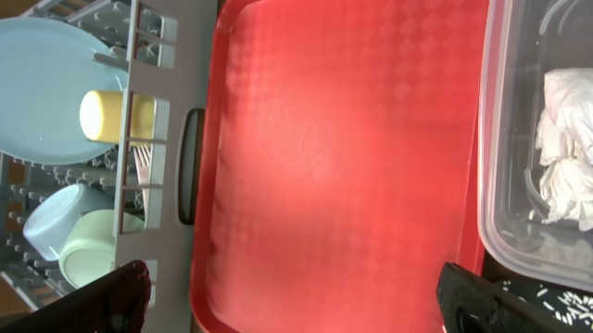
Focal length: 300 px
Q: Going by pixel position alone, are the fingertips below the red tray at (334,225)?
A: yes
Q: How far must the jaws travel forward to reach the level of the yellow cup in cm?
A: 25.0 cm
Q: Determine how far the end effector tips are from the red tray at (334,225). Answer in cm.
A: 18.8 cm
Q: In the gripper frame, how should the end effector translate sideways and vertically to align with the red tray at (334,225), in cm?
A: right by 3.7 cm, then down by 9.5 cm
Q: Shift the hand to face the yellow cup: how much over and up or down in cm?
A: left by 21.0 cm, then up by 0.0 cm
